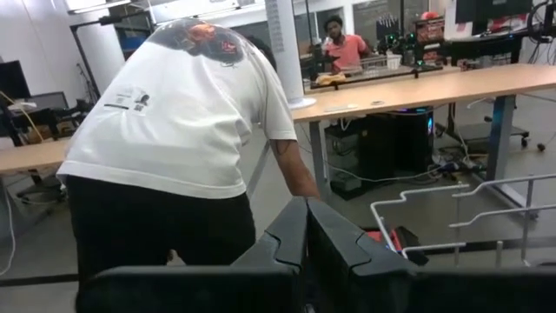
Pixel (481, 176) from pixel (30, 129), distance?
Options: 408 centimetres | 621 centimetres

408 centimetres

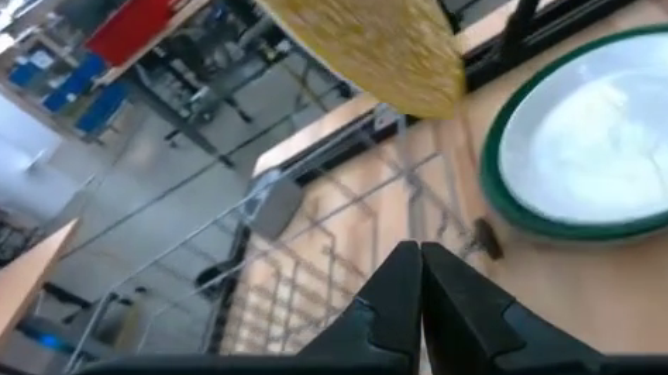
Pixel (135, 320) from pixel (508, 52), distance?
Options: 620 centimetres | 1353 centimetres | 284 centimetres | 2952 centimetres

284 centimetres

